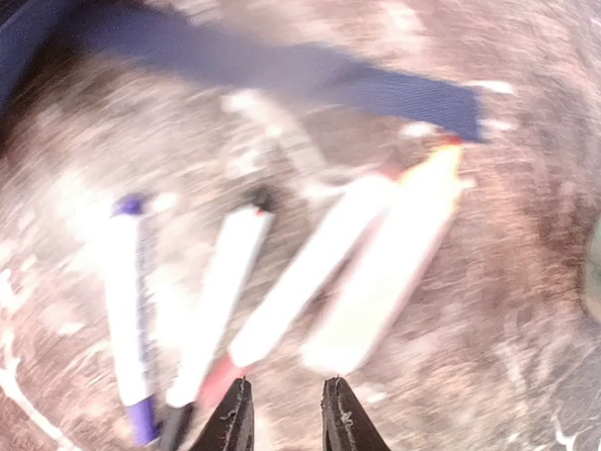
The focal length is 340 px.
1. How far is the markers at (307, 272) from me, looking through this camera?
125 mm
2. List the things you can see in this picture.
Pen-like objects, a white object with an orange tip, a dark blue strap, a partly visible greenish object, gripper jaws
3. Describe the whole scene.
Several white pen-like objects with differently coloured ends lie side by side on a brown and white marbled surface, next to a white object with an orange tip. A dark blue strap stretches across the top, and part of a greenish object shows at the right edge. The picture is blurry and overexposed, with two dark gripper jaws at the bottom.
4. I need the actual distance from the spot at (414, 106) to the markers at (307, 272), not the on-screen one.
77 mm
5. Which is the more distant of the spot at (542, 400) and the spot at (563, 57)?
the spot at (542, 400)
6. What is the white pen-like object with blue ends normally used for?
Writing or drawing
